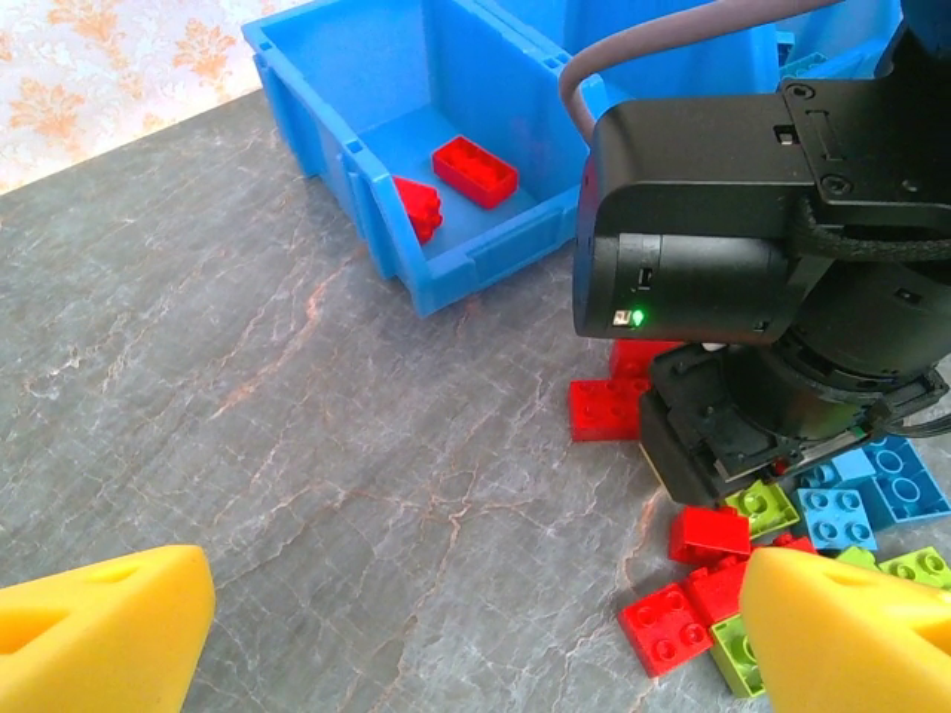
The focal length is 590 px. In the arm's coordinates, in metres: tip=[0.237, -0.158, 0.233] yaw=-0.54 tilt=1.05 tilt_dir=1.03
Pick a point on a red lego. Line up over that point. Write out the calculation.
Red lego: at (661, 627)
Going straight down, the gripper lands at: (483, 693)
Offset right in the picture: about 0.084 m
Offset up in the picture: about 0.025 m
Picture right, in the arm's axes = (cos(yaw), sin(yaw)) = (cos(-0.54), sin(-0.54)) = (0.858, -0.514)
Picture up, in the arm's axes = (-sin(yaw), cos(yaw)) = (0.514, 0.858)
Move = offset right * picture right + offset up * picture up = 0.084 * (0.858, -0.514) + 0.025 * (0.514, 0.858) = (0.085, -0.022) m
Goal = tip + move = (0.237, -0.158) + (0.085, -0.022) = (0.322, -0.180) m
Length of the move = sqrt(0.085^2 + (-0.022)^2) = 0.088 m
Lined up before moving (within 0.02 m)? 0.088 >= 0.02, so no
